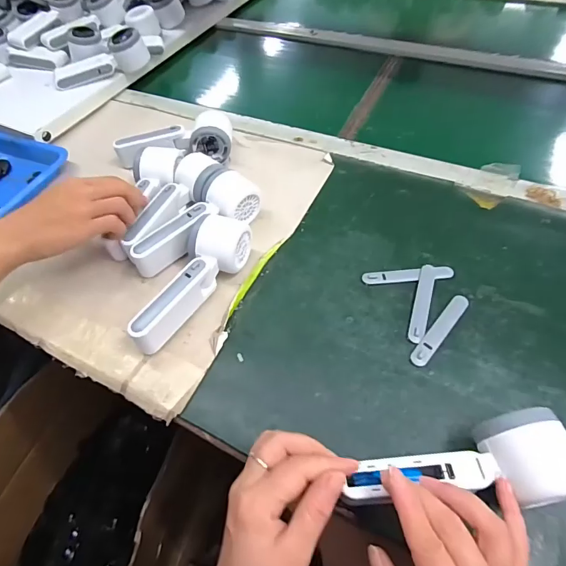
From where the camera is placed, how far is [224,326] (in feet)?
1.34

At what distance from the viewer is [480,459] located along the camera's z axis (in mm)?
299

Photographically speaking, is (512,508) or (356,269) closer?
(512,508)

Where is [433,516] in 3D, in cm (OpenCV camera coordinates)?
(8.9, 13.9, 25.8)

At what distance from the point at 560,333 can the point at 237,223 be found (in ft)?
1.08

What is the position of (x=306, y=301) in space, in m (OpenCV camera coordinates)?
(0.024, 0.019, 0.427)

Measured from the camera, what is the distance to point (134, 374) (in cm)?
37.8

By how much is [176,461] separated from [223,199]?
0.41 m

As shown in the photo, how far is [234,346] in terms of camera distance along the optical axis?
0.40 meters

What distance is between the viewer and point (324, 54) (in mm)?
870

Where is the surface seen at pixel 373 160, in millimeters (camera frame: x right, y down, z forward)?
(124, -171, 554)

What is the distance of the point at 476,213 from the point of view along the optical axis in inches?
19.59

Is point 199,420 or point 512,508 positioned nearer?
point 512,508

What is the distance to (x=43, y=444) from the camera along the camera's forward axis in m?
0.77

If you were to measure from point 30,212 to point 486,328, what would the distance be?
1.503 feet

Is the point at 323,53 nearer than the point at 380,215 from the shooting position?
No

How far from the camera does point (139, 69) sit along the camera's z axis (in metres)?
0.68

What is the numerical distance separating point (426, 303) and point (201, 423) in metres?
0.25

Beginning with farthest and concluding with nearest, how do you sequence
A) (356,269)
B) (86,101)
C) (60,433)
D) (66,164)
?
(60,433) > (86,101) > (66,164) > (356,269)

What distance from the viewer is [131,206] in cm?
42.5

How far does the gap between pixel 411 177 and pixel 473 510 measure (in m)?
0.39

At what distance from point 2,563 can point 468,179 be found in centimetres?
100.4

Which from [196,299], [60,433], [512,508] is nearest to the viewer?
[512,508]
